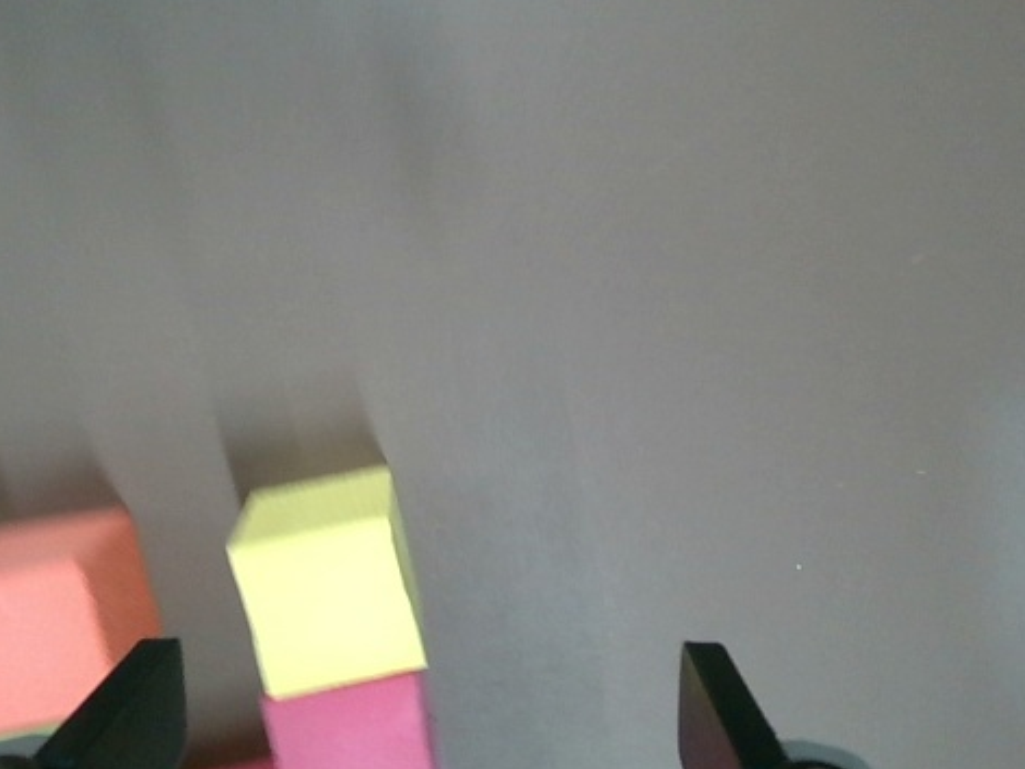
Q1. Check whether the yellow cube at 315,548 measures more than 3 centimetres from side to side.
(A) No (B) Yes
A1. (B)

Q2. what is distance of the red block at 355,759 to the camera
(A) 21 centimetres (B) 66 centimetres (C) 31 centimetres (D) 45 centimetres
A2. (C)

